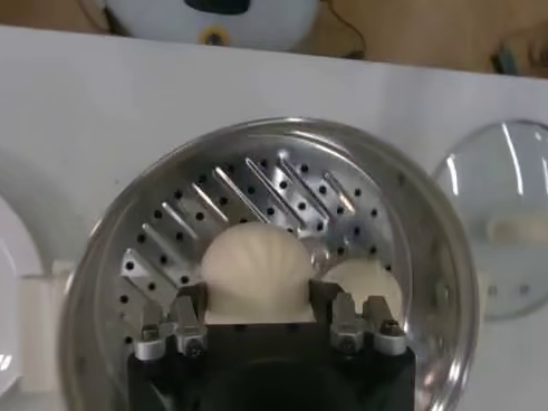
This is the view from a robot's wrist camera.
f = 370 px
Prompt: Give me the depth of the spot at (318, 67). (in millimetres) Just the number.
Response: 456

Prompt: I need to know which of the spot at (112, 98) and the spot at (215, 139) is farther from the camera.
Response: spot at (112, 98)

Prompt: The spot at (451, 220) is how far from the camera (millimetres)? Just the number.
Response: 279

